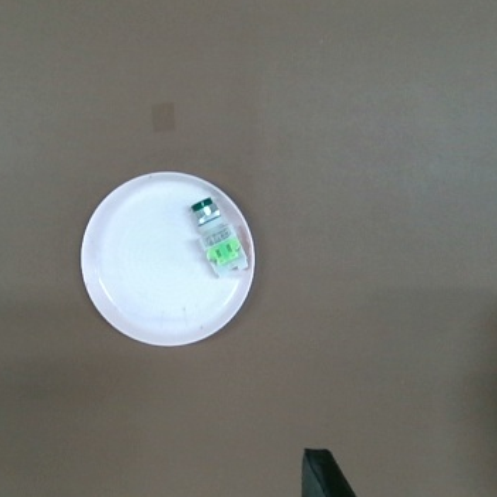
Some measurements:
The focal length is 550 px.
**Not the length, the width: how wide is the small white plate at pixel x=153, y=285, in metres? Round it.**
The small white plate at pixel x=153, y=285: about 0.19 m.

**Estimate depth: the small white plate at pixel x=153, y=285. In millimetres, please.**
The small white plate at pixel x=153, y=285 sits about 601 mm away.

